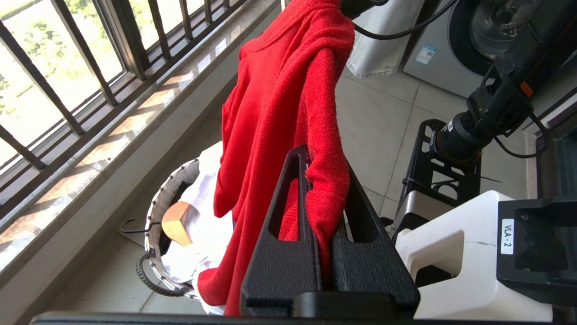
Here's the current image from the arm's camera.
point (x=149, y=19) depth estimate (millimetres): 935
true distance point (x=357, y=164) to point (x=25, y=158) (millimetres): 1125
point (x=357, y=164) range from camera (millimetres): 1312
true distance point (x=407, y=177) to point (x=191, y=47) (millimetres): 916
